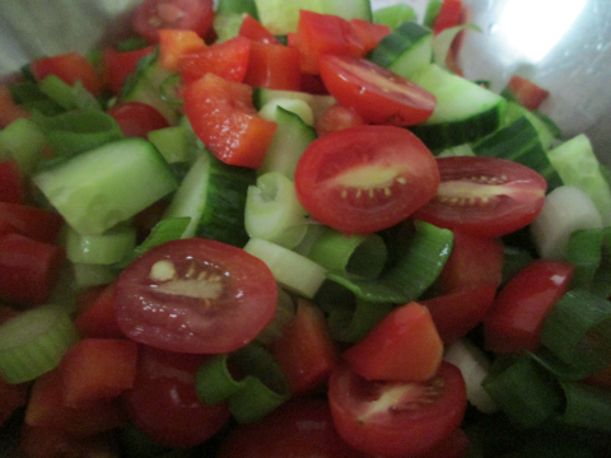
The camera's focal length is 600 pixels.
How long is the diced red bell pepper at [228, 121], measured along its longest visible side? In centimetres, please. Number only.
Answer: 2.2
Give your best guess for how wide the diced red bell pepper at [228, 121] is. In centimetres, please. Number only.
Answer: 1.4
Could you tell me the width of the halved cherry tomato at [195, 297]? In centimetres, please. Number only.
Answer: 2.1
Looking at the picture, what's the actual width of the scallion slice at [246, 384]? In centimetres, please. Number only.
Answer: 1.4
Distance, the diced red bell pepper at [228, 121] to the scallion slice at [246, 384]? In centimetres, please. Number only.
Answer: 5.5
Looking at this picture, how long is the halved cherry tomato at [195, 297]? In centimetres, please. Number only.
Answer: 3.0
